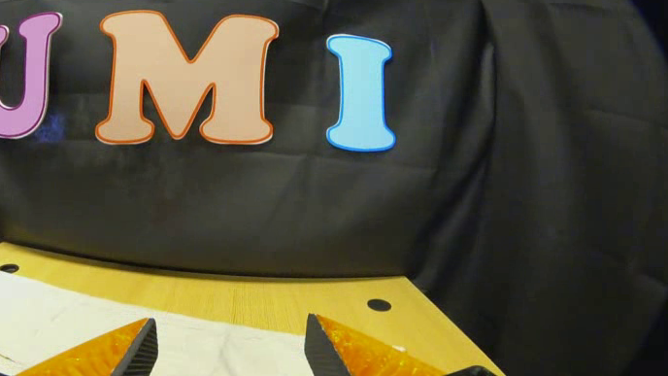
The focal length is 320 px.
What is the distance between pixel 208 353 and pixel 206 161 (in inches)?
14.98

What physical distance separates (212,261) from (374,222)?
14.50 inches

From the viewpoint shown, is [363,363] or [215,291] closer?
[363,363]

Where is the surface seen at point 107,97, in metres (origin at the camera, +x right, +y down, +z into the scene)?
(-0.393, -0.193, 0.427)

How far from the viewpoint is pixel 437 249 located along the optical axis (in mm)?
825

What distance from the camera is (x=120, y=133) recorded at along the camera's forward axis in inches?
17.91

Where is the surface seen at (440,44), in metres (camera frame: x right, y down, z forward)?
(0.291, -0.382, 0.663)

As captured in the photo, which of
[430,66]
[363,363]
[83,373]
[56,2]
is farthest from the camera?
[430,66]

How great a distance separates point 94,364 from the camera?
0.072m

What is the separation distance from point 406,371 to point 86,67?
25.25 inches

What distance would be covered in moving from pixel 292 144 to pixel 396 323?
442 mm

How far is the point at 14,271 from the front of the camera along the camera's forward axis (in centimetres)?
38.0

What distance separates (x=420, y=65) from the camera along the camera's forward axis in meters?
0.651

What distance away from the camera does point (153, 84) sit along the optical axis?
452 mm

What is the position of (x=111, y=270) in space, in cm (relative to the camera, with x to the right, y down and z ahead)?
(-47.5, 21.6, 53.2)

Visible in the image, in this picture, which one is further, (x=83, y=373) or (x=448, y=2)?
(x=448, y=2)

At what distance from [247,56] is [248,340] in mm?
556

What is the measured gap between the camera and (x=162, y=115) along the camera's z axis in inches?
18.67

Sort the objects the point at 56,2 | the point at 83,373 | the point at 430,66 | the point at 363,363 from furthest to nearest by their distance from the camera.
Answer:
the point at 430,66 > the point at 56,2 > the point at 363,363 > the point at 83,373

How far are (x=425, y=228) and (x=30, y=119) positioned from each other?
0.936m

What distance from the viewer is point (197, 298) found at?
1.720 ft

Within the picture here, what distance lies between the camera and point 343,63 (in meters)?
0.577

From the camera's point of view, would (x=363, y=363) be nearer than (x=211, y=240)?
Yes
